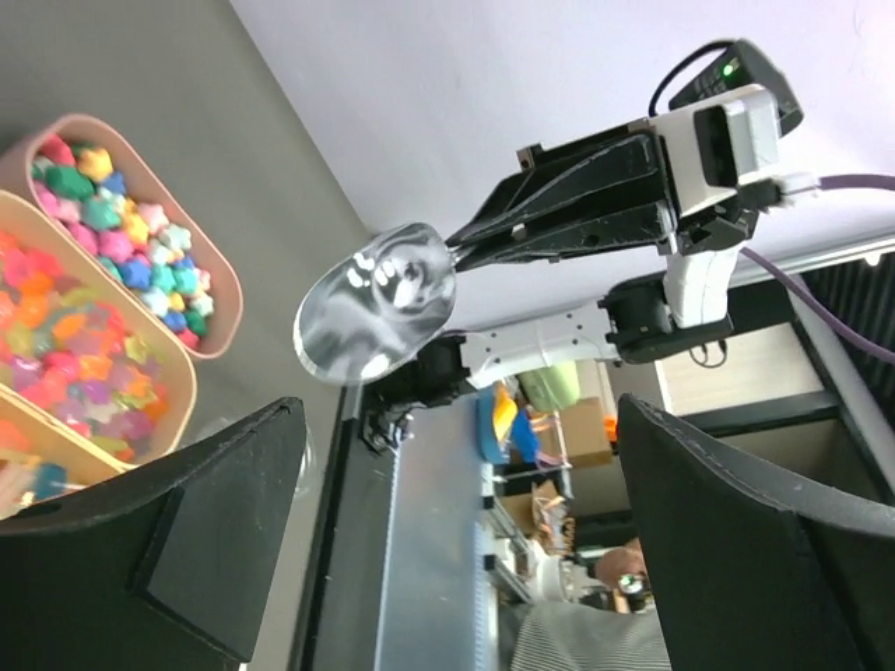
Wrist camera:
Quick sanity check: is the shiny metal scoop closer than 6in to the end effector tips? Yes.
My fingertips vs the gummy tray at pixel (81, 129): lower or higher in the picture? Lower.
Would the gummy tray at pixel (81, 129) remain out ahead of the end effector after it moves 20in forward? No.
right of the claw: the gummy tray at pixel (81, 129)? No.
